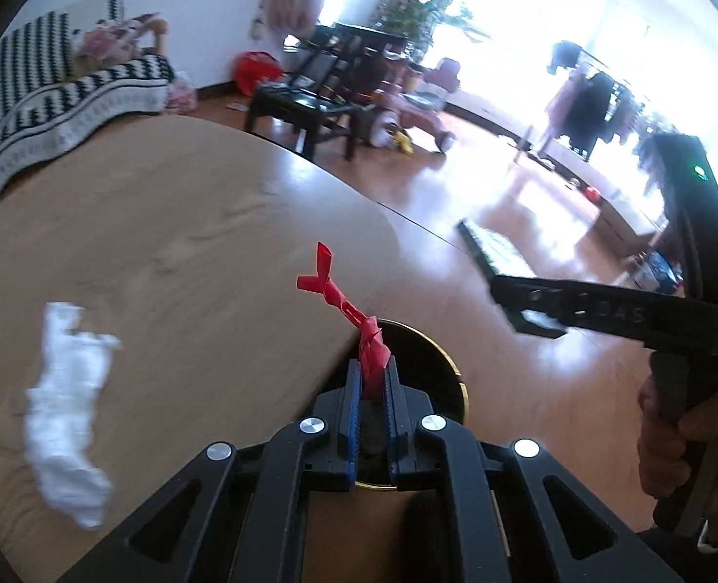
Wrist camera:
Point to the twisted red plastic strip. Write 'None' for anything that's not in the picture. [352, 313]
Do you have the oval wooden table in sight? yes
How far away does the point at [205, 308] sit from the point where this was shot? 0.181 m
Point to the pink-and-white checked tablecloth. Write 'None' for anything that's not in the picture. None
